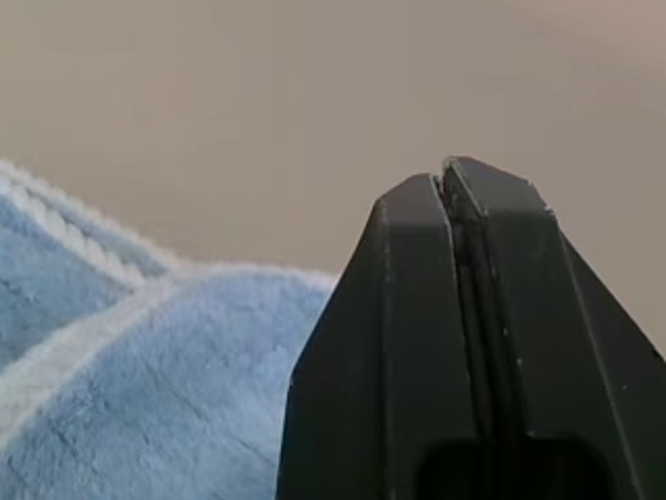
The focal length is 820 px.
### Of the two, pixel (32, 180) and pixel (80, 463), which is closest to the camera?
Pixel (80, 463)

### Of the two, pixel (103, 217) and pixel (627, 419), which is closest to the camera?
Pixel (627, 419)

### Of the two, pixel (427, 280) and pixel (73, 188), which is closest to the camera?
Pixel (427, 280)

